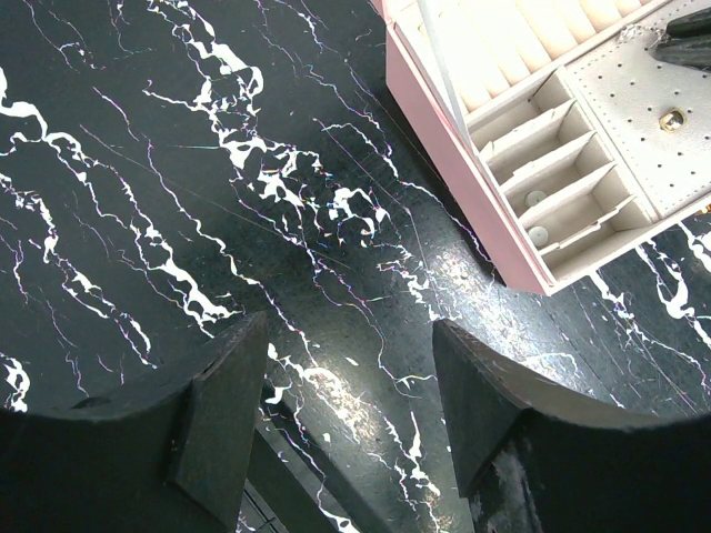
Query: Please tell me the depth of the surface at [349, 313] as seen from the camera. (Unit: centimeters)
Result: Looks like 31.6 centimeters.
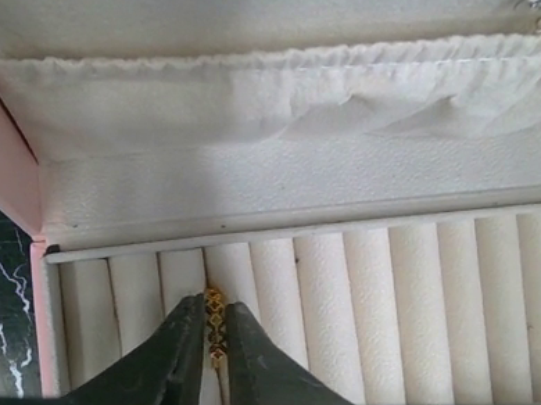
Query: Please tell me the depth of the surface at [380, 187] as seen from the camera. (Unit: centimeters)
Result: Looks like 15.0 centimeters.
